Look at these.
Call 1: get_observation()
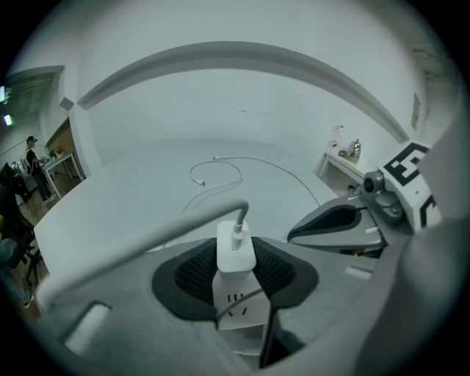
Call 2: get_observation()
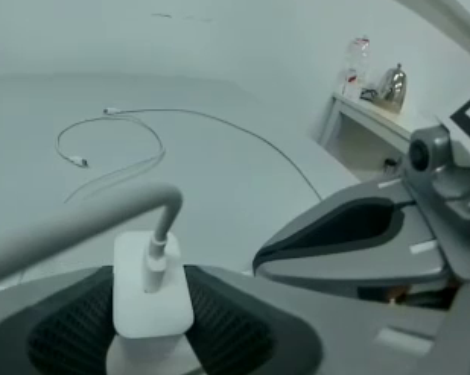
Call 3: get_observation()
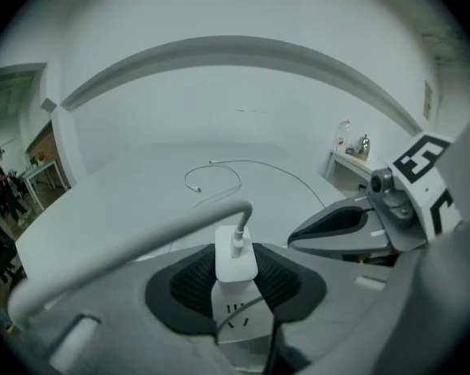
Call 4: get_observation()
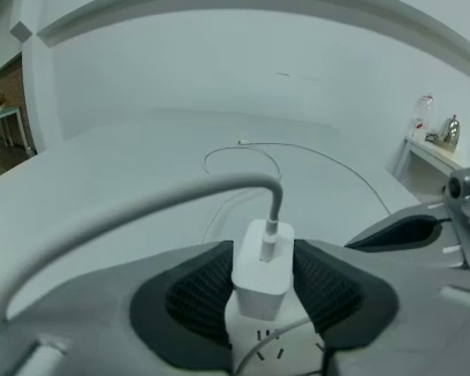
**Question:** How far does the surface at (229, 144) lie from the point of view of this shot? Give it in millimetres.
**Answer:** 491mm.

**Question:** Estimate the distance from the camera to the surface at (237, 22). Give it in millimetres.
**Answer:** 701mm.

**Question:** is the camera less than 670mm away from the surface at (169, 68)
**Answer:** No.

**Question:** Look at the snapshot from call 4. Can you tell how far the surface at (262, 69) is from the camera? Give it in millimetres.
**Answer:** 818mm.

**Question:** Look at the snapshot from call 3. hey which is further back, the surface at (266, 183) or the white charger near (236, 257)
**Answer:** The surface at (266, 183).

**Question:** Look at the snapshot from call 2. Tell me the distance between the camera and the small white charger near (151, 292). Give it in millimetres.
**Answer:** 93mm.

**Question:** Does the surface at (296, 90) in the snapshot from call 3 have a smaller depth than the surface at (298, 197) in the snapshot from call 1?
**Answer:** No.

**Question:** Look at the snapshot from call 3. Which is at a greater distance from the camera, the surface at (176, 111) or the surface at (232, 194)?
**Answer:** The surface at (176, 111).

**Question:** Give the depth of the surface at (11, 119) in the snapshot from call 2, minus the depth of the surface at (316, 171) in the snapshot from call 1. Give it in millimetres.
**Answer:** -750mm.

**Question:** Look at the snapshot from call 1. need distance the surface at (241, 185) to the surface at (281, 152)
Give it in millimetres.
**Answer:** 486mm.

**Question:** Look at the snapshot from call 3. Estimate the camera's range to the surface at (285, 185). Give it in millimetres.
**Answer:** 347mm.

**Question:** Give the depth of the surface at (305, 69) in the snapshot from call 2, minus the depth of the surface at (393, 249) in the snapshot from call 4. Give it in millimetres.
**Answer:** 939mm.

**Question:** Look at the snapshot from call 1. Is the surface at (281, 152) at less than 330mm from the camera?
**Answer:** No.

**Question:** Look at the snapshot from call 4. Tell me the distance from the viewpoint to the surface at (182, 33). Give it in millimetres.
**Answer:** 797mm.

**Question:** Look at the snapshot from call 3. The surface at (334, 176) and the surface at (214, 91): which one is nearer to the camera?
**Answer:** The surface at (214, 91).

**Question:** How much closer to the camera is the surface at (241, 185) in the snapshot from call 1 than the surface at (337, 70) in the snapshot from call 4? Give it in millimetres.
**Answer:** 398mm.

